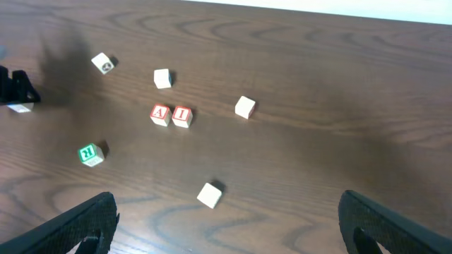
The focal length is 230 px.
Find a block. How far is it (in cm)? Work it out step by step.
Location: (160, 113)
Edges: (151, 111), (170, 118)
Apparent size = sqrt((170 - 151)^2 + (118 - 111)^2) = 20 px
Physical size ≈ 4.0 cm
Distance from the camera = focal length * physical size / apparent size = 230 * 4.0 / 20 = 46.0 cm
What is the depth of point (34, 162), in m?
0.454
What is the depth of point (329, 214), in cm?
39.4
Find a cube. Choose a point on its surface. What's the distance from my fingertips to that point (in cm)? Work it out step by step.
Where the fingertips would meet: pixel (223, 210), depth ≈ 9.5 cm
Cube: pixel (90, 152), depth ≈ 42.7 cm
Ahead = object depth - fingertip depth = 42.7 - 9.5 = 33.2 cm
Right of the fingertips ≈ -25.0 cm
Down from the fingertips ≈ 1.5 cm
Total distance = sqrt(ahead^2 + right^2 + down^2) = sqrt(33.2^2 + (-25.0)^2 + 1.5^2) = 41.6 cm
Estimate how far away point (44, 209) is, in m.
0.415
